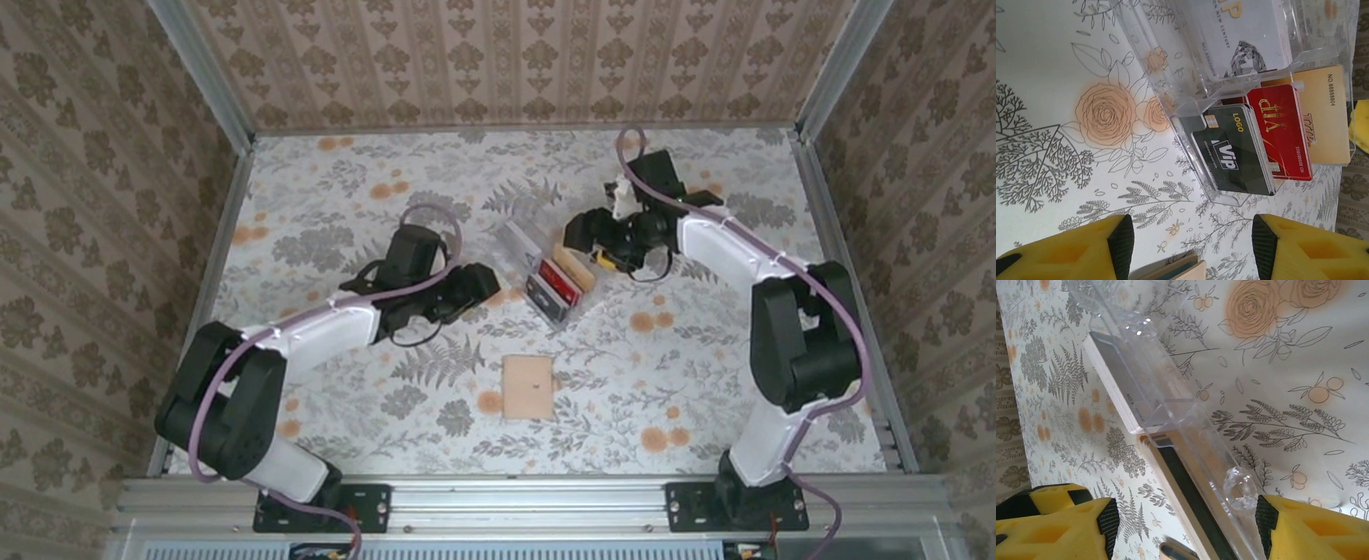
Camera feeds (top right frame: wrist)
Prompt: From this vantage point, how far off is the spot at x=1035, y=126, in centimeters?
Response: ~12.6cm

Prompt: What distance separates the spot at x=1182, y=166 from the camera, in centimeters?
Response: ~20.3cm

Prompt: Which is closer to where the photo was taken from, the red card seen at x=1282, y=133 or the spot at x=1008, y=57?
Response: the spot at x=1008, y=57

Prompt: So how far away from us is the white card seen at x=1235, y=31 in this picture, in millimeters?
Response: ~150mm

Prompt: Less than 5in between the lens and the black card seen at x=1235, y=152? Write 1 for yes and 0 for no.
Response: 0

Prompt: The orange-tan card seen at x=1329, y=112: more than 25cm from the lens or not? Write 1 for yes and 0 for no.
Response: 0

